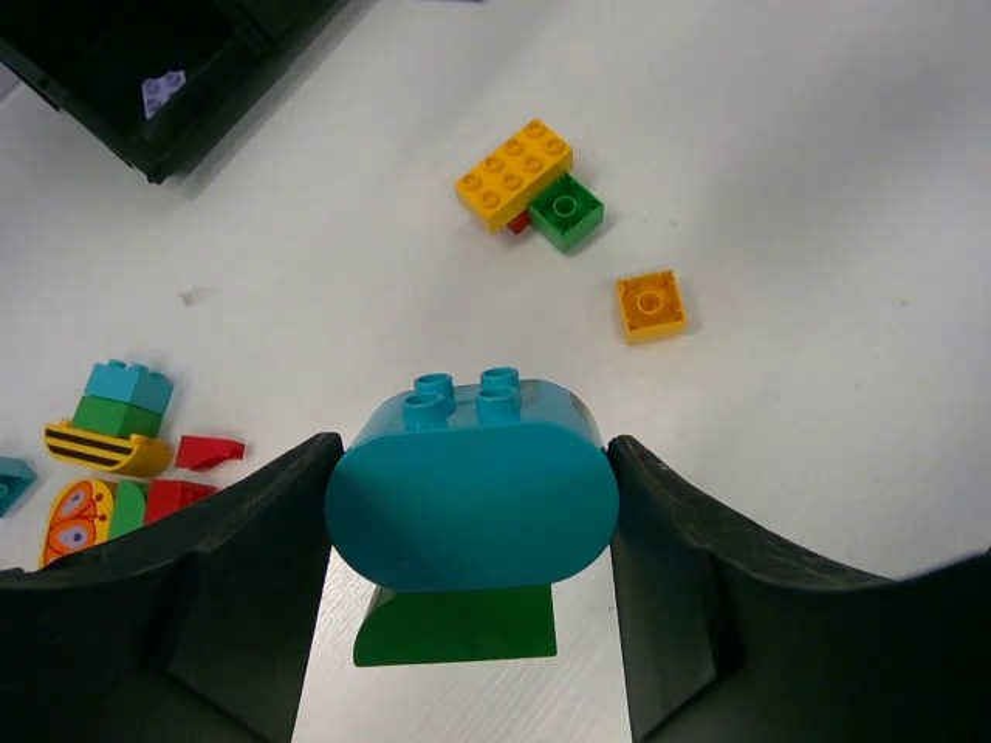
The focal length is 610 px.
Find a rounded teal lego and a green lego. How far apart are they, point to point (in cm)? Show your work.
Rounded teal lego: pixel (469, 486), depth: about 12.3 cm
Green lego: pixel (500, 623), depth: about 13.2 cm
Difference across the image: about 3.2 cm
Depth difference = 13.2 - 12.3 = 0.9 cm
Straight-line distance = sqrt(difference across the image^2 + depth difference^2) = sqrt(3.2^2 + 0.9^2) = 3.3 cm
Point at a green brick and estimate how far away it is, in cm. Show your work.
Location: (565, 212)
Opposite edges: (543, 190), (588, 235)
Span in pixels = sqrt((588 - 543)^2 + (235 - 190)^2) = 64 px
Actual span: about 3.7 cm
Depth = focal length * actual span / span in pixels = 610 * 3.7 / 64 = 35.3 cm
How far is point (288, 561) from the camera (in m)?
0.110
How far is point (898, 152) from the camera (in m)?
0.347
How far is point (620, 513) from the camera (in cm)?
12.3
